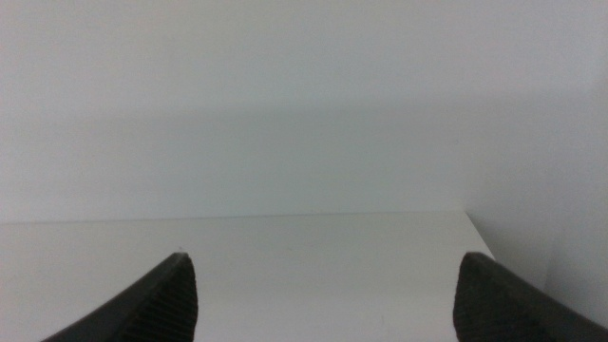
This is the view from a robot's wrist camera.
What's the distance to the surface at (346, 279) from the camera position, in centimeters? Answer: 51.1 centimeters.
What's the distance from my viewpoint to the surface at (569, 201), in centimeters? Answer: 63.7 centimeters.
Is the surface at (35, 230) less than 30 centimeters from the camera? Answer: No.
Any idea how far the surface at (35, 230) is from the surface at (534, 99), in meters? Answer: 0.766 meters.
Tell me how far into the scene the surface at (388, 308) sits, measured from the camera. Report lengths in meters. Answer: 0.463 meters.
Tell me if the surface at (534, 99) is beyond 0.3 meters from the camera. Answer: Yes.
